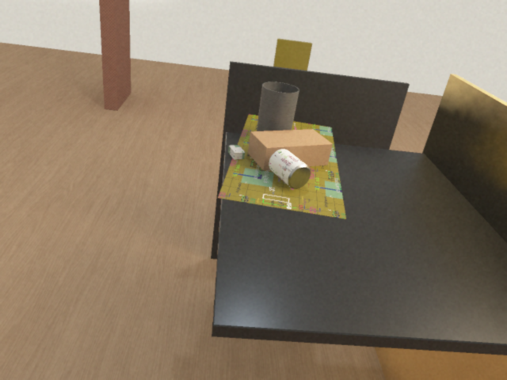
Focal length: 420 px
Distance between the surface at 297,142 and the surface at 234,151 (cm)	19.2
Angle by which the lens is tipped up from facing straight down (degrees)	61
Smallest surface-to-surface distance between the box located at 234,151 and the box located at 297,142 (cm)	2.7
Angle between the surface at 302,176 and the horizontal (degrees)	90
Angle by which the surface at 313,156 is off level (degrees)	90
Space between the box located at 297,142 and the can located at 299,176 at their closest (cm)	0.9
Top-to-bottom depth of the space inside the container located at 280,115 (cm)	18.4
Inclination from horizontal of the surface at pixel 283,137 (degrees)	0
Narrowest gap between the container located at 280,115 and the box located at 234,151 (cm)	10.6
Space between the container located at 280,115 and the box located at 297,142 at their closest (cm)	2.1
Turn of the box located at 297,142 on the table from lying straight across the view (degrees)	23
